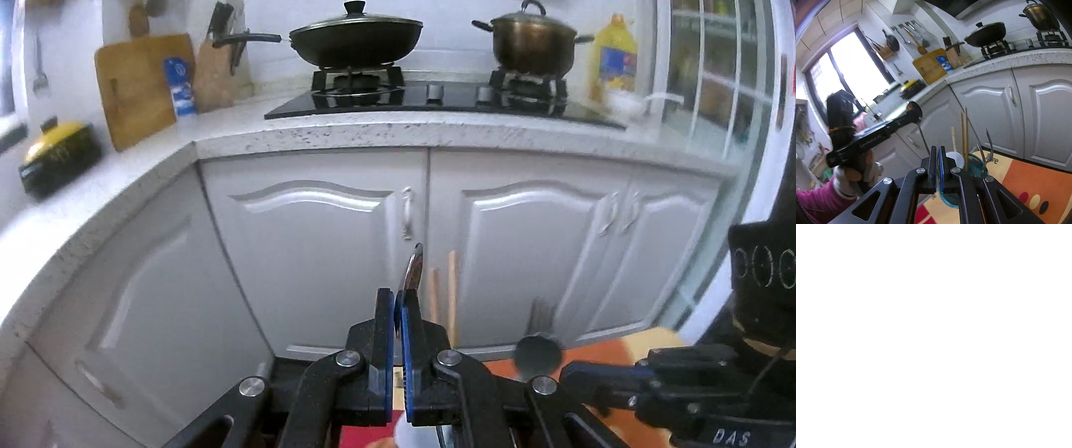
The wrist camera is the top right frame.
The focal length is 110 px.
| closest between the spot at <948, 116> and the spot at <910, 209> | the spot at <910, 209> |
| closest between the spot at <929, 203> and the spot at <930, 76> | the spot at <929, 203> |
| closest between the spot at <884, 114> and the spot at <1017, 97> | the spot at <1017, 97> |
